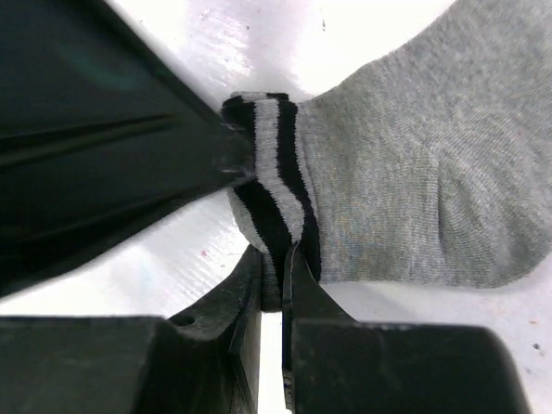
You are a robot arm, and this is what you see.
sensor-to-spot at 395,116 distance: 14 centimeters.
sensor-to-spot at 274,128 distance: 14 centimeters.
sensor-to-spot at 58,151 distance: 8 centimeters.
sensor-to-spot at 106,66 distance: 8 centimeters.
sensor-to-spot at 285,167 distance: 14 centimeters.
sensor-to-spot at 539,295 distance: 13 centimeters.
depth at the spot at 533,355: 13 centimeters.
